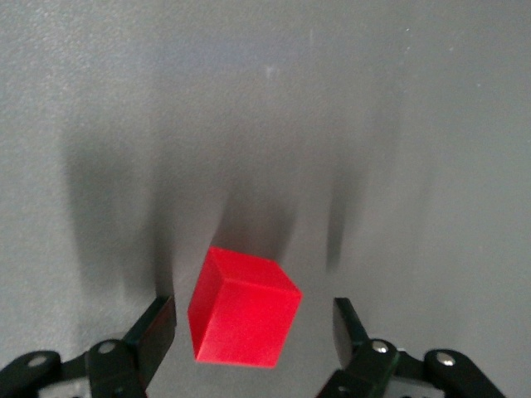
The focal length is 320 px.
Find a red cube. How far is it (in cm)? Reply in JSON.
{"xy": [244, 304], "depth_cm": 11.7}
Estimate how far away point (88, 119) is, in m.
0.123
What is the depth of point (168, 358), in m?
0.153
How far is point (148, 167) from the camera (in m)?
0.133
